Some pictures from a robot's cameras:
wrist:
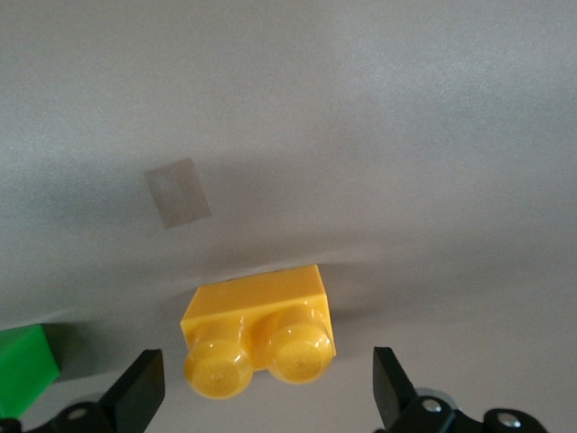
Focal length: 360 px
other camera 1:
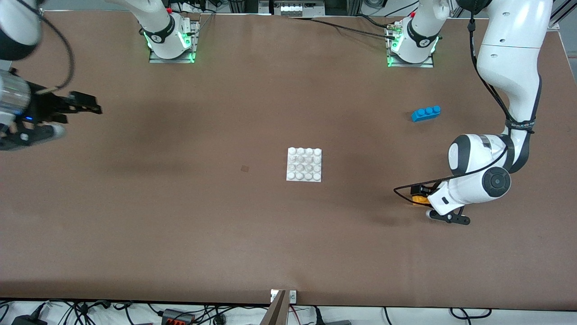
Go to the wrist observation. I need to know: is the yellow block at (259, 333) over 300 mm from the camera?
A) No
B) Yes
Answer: A) No
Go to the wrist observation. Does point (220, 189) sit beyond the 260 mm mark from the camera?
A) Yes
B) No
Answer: B) No
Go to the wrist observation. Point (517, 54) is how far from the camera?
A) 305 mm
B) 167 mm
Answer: B) 167 mm
